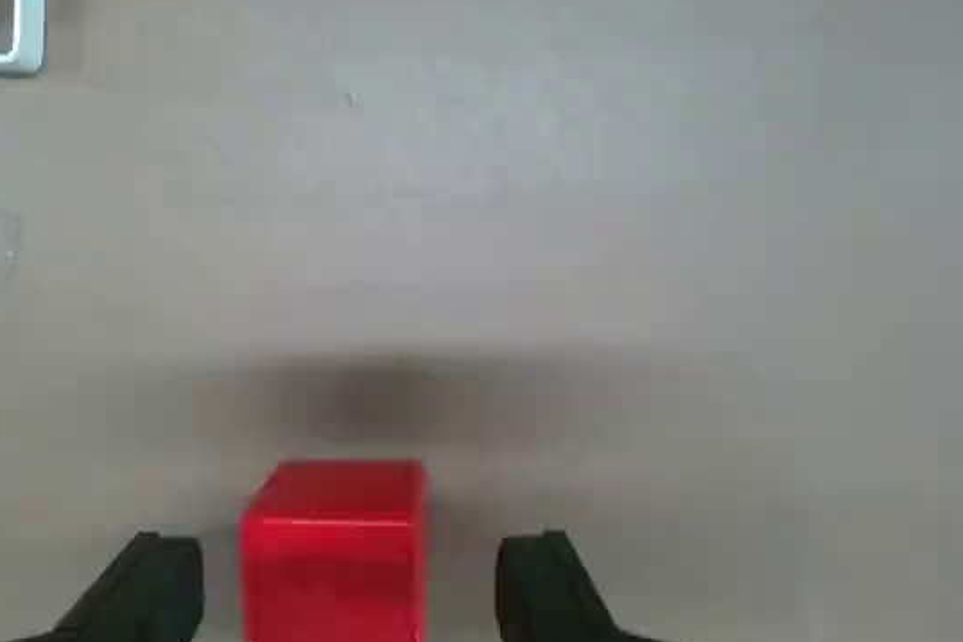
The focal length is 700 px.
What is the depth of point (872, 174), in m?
0.21
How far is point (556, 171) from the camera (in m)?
0.22
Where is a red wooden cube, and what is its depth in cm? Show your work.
Location: (334, 572)
Edge pixels: (239, 572), (422, 572)
Size in pixels = 422 − 239 = 183 px
Physical size ≈ 4.8 cm
Depth = focal length × physical size ÷ size in pixels = 700 × 4.8 ÷ 183 = 18.4 cm
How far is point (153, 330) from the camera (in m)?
0.23
